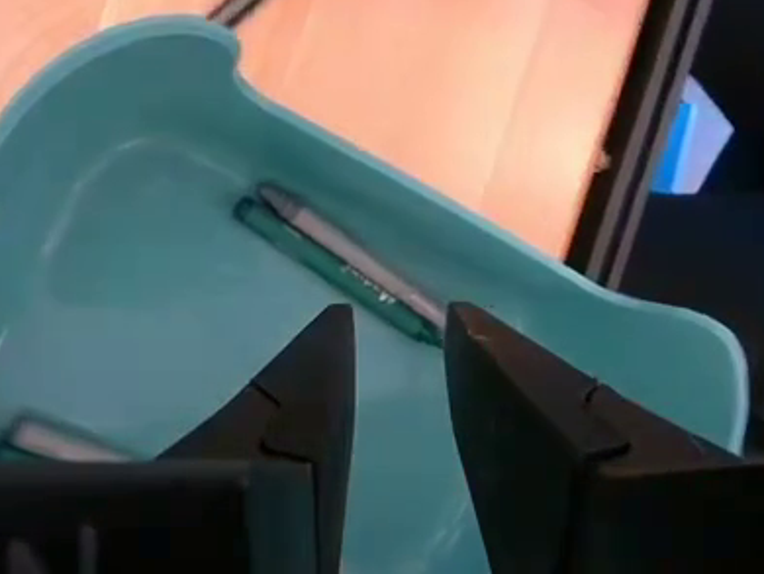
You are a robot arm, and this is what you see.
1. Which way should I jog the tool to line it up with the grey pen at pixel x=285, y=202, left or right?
left
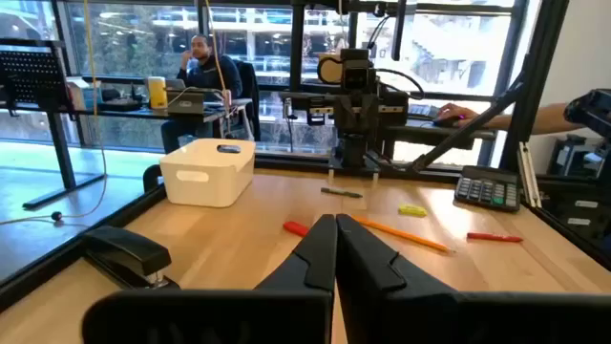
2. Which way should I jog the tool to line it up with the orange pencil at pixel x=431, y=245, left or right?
right
